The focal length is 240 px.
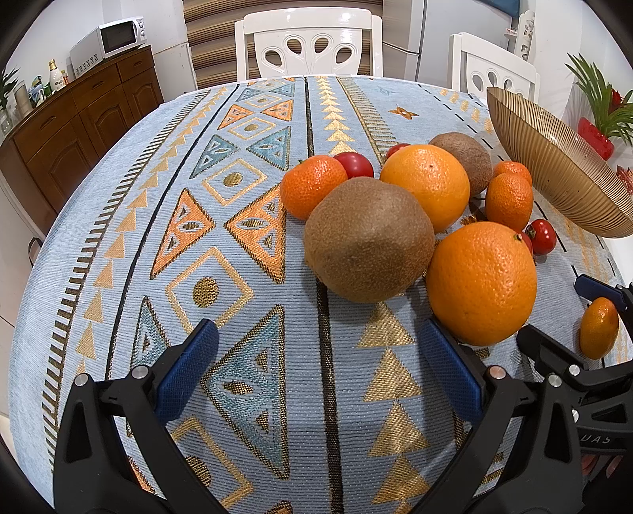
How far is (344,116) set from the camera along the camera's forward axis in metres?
0.26

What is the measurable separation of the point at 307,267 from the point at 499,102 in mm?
242

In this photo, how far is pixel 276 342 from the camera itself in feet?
0.37

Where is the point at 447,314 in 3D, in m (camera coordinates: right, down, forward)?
(0.054, 0.025, 0.088)

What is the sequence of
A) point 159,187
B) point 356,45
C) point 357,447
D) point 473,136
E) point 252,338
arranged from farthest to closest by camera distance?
point 356,45
point 473,136
point 159,187
point 252,338
point 357,447

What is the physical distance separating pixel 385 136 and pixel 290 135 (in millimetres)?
99

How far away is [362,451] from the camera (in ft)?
0.26

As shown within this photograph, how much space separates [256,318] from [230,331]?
0.01m

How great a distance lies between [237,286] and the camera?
0.426 feet

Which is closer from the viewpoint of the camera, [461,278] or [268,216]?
[461,278]

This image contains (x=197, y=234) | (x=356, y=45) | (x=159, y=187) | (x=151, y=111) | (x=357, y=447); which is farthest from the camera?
(x=151, y=111)

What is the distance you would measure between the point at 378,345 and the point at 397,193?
0.233 feet

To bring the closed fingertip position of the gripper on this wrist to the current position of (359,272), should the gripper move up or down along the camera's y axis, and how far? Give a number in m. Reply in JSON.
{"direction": "up", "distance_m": 0.028}

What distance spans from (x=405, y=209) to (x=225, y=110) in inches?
12.53

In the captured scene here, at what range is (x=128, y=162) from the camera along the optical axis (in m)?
0.23

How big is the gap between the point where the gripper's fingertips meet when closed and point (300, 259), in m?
0.03

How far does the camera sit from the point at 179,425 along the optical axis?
3.27 inches

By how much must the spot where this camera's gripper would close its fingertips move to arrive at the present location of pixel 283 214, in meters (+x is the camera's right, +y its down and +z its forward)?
(-0.022, -0.061, 0.031)

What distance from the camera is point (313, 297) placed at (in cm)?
12.6

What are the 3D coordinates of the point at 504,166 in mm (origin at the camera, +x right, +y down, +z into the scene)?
(159, -74, 151)

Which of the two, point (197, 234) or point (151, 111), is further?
point (151, 111)

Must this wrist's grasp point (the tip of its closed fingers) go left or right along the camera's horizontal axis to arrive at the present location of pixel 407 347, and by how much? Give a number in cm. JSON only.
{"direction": "right", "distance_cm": 4.5}

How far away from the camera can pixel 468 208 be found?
0.542 feet

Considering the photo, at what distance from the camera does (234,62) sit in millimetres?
1215

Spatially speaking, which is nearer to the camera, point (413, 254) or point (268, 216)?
point (413, 254)

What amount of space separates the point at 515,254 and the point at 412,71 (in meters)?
1.16

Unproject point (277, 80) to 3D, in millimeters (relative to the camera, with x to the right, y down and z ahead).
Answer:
(-73, -329, 373)
